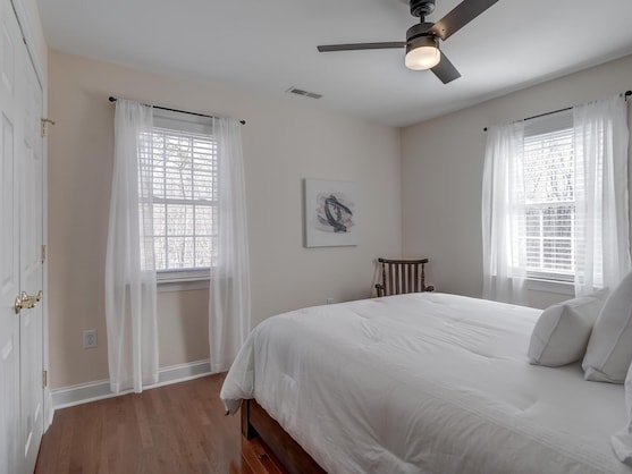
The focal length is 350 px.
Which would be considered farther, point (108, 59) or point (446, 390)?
point (108, 59)

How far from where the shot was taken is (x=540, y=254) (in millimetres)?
3146

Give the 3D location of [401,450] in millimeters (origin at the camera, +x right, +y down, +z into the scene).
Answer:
(263, 661, 1094)

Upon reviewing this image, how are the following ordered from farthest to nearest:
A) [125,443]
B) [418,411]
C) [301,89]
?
[301,89] → [125,443] → [418,411]

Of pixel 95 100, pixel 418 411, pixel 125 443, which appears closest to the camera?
pixel 418 411

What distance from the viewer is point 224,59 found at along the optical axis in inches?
106

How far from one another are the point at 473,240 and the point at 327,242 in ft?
4.98

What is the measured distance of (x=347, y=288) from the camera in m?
4.06

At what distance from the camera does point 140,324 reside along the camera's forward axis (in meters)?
2.70

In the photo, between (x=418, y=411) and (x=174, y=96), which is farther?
(x=174, y=96)

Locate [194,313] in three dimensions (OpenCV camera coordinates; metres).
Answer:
(-1.06, 0.67, 3.09)

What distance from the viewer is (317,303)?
12.5 feet

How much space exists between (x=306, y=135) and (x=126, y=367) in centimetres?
269

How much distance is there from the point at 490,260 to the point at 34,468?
12.0ft

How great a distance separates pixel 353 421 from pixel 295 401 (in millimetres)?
365

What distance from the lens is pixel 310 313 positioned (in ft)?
6.75

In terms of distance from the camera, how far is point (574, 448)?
2.66 ft

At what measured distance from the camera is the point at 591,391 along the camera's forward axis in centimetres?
107

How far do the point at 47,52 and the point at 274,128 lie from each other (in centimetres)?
181

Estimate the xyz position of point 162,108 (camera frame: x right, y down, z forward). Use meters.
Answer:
(-1.26, -1.06, 2.91)

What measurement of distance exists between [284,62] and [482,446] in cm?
273

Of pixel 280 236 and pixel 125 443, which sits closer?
pixel 125 443

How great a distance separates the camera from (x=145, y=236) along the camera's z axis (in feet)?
9.10
